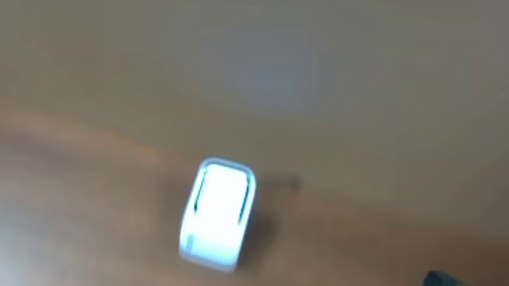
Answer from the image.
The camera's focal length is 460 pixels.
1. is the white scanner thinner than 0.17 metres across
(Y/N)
Y.
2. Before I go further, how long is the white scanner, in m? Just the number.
0.158
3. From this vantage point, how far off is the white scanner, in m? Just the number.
0.674
